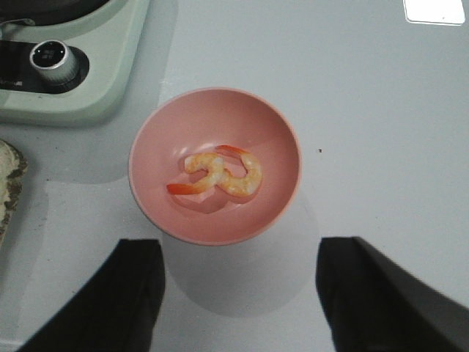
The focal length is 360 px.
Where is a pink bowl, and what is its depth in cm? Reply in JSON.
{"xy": [202, 119], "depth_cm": 32.3}
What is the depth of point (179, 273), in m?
0.305
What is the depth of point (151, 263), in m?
0.099
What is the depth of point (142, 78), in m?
0.386
